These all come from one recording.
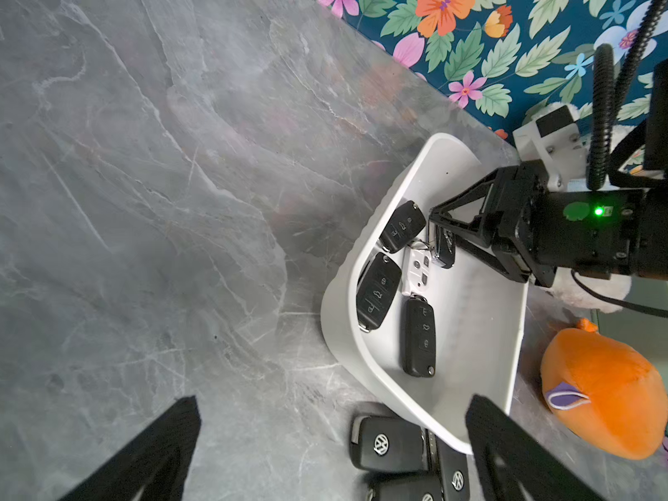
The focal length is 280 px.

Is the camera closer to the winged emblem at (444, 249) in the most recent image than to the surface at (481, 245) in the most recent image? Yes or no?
No

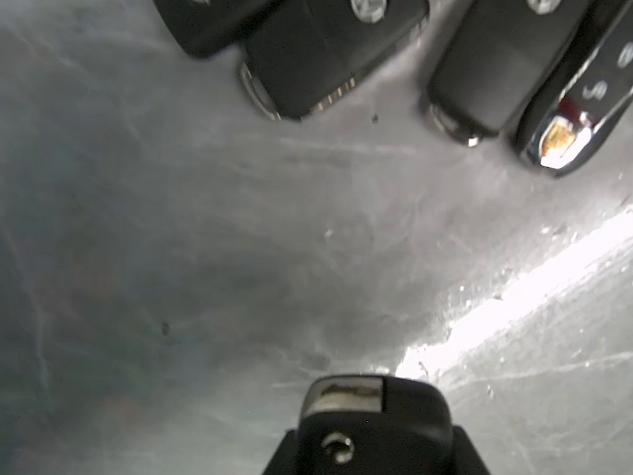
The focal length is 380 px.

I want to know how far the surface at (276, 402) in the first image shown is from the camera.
192 millimetres

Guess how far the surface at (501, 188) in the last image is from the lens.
134 millimetres

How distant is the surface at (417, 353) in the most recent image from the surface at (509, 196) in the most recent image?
69 millimetres

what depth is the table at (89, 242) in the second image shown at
172 millimetres

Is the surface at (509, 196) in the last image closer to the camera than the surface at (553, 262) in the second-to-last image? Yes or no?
Yes

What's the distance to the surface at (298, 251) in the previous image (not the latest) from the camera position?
234 millimetres

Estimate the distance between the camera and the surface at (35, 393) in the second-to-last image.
140 millimetres

